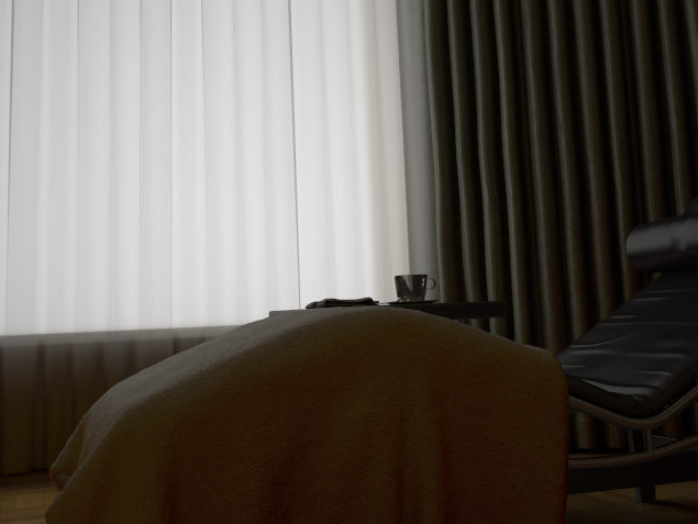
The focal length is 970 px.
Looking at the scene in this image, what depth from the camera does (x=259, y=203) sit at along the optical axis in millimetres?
3549

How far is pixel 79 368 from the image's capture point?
3303 millimetres

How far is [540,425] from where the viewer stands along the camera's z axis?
1.74 metres

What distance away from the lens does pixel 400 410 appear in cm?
167

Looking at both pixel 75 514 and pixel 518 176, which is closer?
pixel 75 514

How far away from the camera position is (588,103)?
3362mm

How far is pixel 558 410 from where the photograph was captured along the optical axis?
1.76m

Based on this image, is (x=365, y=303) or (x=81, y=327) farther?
(x=81, y=327)

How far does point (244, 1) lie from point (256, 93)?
1.16 feet

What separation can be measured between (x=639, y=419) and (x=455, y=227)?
1844 millimetres

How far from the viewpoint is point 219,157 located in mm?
3498

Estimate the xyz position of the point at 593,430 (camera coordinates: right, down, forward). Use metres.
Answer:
(0.82, 0.56, 3.31)

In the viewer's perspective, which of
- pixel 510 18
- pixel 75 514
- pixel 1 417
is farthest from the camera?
pixel 510 18

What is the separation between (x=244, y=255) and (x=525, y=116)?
3.74 ft

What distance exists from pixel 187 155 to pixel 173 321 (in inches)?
23.2

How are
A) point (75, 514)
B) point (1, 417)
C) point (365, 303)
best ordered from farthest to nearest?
point (1, 417), point (365, 303), point (75, 514)

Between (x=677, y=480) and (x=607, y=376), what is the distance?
1.01 feet

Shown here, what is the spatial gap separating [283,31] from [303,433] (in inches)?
89.5

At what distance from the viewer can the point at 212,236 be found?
346 centimetres

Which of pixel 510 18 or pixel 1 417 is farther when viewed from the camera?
pixel 510 18

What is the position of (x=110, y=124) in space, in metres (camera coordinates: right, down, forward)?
(-0.83, -0.48, 3.37)

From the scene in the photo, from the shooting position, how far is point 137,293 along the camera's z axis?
3398 millimetres

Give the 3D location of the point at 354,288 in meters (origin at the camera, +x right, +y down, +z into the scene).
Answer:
(0.02, 0.10, 3.61)
